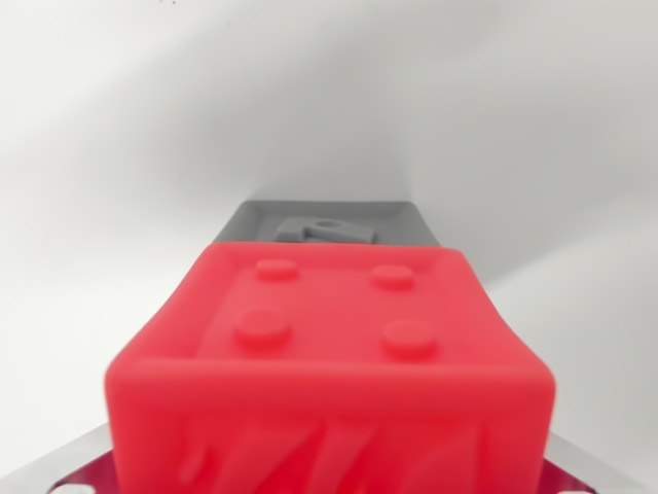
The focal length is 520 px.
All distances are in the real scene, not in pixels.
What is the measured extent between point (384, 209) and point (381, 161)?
15 millimetres

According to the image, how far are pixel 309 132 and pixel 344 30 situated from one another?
30 millimetres

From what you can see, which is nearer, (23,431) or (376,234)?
(376,234)

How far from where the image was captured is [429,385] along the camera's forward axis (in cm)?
6.5

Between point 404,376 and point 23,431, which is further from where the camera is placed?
point 23,431

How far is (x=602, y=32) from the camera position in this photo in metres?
0.148

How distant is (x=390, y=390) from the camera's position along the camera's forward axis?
6.5 centimetres

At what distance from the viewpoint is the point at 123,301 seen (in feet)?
0.574

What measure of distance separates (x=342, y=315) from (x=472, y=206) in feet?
0.321

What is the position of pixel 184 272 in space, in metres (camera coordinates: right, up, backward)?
(-0.050, -0.008, -0.172)

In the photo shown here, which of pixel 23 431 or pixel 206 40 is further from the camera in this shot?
pixel 23 431

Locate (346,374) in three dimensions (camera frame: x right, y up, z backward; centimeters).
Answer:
(0.1, -1.6, -6.5)

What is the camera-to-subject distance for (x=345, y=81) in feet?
0.501

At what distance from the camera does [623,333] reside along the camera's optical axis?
17.7cm

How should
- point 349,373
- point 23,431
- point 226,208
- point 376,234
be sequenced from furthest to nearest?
point 23,431
point 226,208
point 376,234
point 349,373

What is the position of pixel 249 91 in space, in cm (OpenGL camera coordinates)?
(-2.6, 4.6, -15.4)

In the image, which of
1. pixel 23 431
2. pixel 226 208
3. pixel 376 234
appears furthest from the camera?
pixel 23 431

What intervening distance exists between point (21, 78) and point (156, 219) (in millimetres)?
55

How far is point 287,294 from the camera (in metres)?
0.084

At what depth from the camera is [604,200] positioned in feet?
0.534

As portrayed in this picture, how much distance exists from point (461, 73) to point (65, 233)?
0.132 m

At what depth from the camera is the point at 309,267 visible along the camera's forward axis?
95 millimetres
